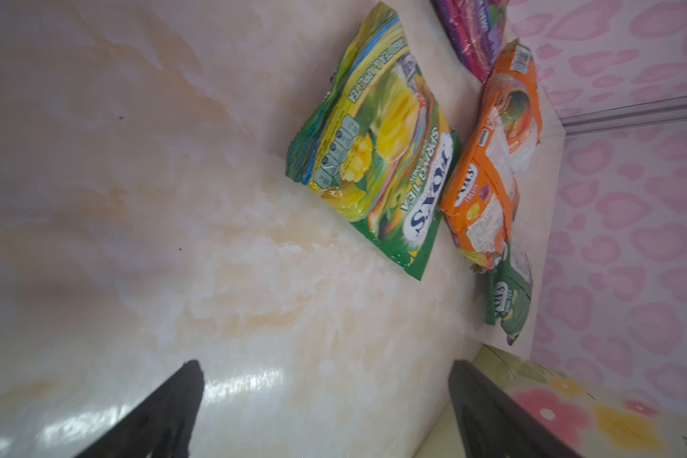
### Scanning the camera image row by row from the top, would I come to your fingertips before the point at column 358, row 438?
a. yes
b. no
a.

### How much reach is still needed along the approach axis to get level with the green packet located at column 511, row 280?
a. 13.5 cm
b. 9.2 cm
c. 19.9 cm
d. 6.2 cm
c.

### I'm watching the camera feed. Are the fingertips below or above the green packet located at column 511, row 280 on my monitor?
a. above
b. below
b.

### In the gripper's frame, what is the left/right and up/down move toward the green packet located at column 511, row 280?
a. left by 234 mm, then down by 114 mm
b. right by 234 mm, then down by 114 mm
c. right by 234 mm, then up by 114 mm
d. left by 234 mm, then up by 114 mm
b.

